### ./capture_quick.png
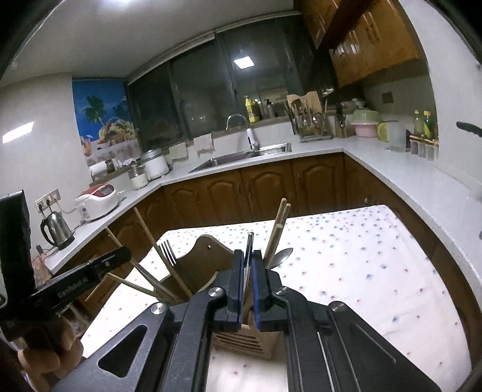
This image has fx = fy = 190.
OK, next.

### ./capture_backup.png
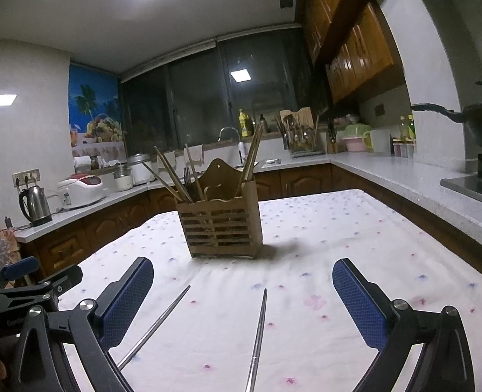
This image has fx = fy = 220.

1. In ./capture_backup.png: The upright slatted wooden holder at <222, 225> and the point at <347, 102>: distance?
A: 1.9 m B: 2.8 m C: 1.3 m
A: 1.9 m
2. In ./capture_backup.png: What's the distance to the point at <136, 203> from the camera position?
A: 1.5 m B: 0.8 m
A: 1.5 m
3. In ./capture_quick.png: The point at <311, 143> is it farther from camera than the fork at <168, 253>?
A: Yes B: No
A: Yes
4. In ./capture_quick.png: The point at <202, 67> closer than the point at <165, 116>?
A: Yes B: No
A: Yes
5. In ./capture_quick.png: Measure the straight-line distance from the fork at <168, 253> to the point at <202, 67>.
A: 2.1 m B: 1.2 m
A: 2.1 m
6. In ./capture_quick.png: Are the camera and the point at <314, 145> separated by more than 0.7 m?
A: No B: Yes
B: Yes
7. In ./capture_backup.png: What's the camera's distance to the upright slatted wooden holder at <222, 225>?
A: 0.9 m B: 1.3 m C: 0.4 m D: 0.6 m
C: 0.4 m
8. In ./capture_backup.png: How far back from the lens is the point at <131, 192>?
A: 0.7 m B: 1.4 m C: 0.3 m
B: 1.4 m
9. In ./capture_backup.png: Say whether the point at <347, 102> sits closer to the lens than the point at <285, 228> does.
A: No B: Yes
A: No
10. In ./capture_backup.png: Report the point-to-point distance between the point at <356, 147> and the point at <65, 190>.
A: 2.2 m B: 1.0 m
A: 2.2 m
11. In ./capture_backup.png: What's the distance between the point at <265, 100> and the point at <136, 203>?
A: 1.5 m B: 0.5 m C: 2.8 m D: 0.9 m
A: 1.5 m
